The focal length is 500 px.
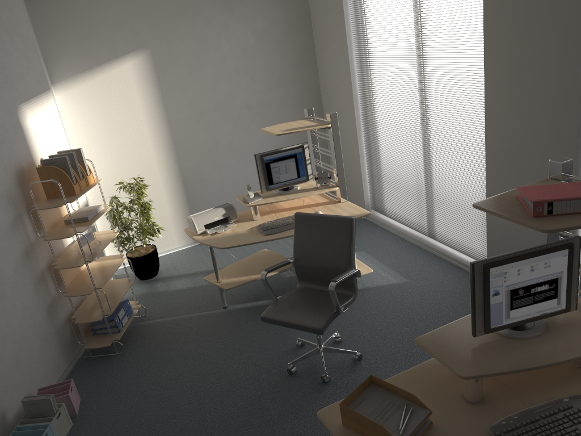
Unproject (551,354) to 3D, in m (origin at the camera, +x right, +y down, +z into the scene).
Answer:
(1.11, 0.58, 2.15)

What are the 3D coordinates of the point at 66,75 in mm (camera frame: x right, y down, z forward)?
(-2292, -1455, 5152)

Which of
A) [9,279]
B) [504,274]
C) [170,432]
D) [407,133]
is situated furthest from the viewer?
[407,133]

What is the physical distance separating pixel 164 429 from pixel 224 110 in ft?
12.1

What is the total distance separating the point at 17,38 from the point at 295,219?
2676mm

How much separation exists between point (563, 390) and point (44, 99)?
4297mm

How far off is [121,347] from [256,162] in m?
2.00

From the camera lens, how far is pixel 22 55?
4086 millimetres

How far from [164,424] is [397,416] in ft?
6.34

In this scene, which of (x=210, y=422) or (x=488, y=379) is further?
(x=210, y=422)

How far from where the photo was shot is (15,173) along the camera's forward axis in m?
3.80

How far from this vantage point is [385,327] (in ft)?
13.2

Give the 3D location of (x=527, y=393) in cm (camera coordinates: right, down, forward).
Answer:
(103, 76, 218)

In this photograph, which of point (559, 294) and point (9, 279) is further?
point (9, 279)

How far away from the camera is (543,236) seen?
3700mm

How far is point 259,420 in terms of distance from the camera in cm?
329

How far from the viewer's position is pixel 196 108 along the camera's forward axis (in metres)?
5.77

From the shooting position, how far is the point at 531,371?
2.30 metres

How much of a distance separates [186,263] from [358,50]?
305 cm

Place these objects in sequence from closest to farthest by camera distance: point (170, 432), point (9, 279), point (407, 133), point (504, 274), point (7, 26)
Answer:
point (504, 274)
point (170, 432)
point (9, 279)
point (7, 26)
point (407, 133)

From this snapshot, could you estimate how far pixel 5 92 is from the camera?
380cm

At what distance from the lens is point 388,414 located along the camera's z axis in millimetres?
2094
